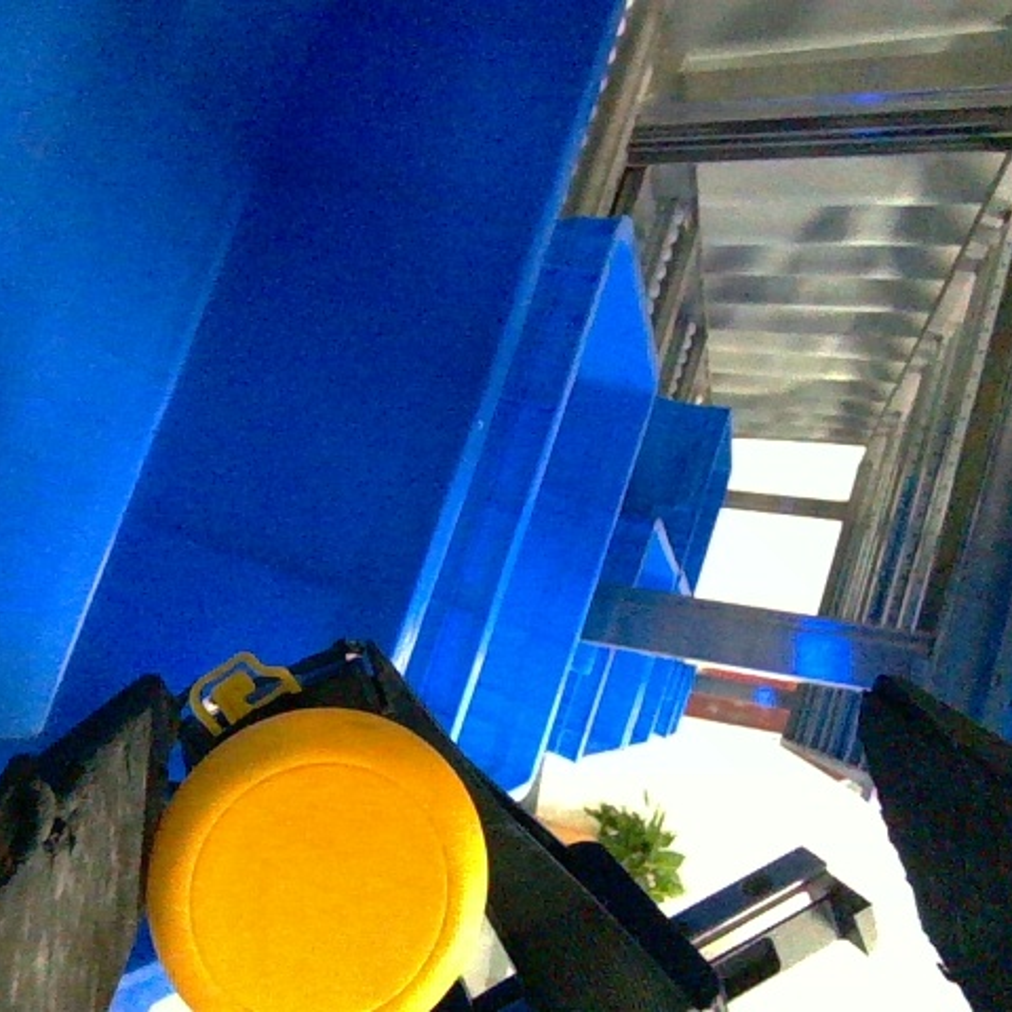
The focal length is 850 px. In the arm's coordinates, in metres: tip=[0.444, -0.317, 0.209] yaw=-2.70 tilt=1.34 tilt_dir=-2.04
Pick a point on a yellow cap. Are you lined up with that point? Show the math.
Yellow cap: at (315, 854)
Where the gripper would land, going straight down: (359, 686)
Offset right in the picture ~ -0.007 m
Offset up in the picture ~ -0.019 m
Picture right, in the arm's axes = (cos(yaw), sin(yaw)) = (cos(-2.70), sin(-2.70)) = (-0.904, -0.427)
Picture up, in the arm's axes = (-sin(yaw), cos(yaw)) = (0.427, -0.904)
Move = offset right * picture right + offset up * picture up = -0.007 * (-0.904, -0.427) + (-0.019) * (0.427, -0.904) = (-0.002, 0.020) m
Target = tip + move = (0.444, -0.317) + (-0.002, 0.020) = (0.442, -0.297) m
Distance to move = sqrt((-0.002)**2 + 0.020**2) = 0.02010 m
Lined up (within 0.02 m)? 0.02010 >= 0.02, so no
